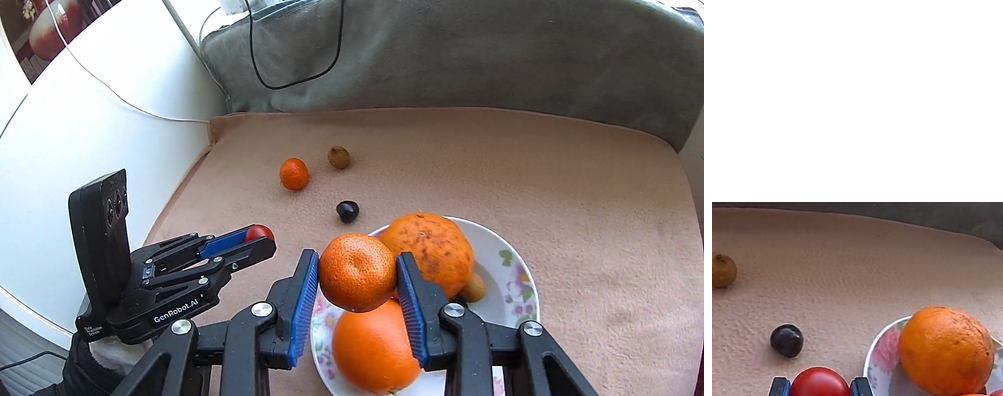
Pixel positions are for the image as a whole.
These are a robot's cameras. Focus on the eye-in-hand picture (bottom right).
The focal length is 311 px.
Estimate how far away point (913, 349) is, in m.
0.196
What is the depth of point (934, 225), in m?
0.432
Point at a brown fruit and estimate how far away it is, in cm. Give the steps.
Pixel: (720, 270)
Edges: (720, 253), (720, 288)
Size in pixels = 288 − 253 = 35 px
Real size ≈ 2.8 cm
Distance = focal length × real size / size in pixels = 311 × 2.8 / 35 = 24.9 cm
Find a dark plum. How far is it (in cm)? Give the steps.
Pixel: (787, 339)
Edges: (773, 331), (802, 348)
Size in pixels = √((802 − 773)² + (348 − 331)²) = 34 px
Real size ≈ 2.4 cm
Distance = focal length × real size / size in pixels = 311 × 2.4 / 34 = 22.0 cm
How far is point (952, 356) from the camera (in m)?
0.180
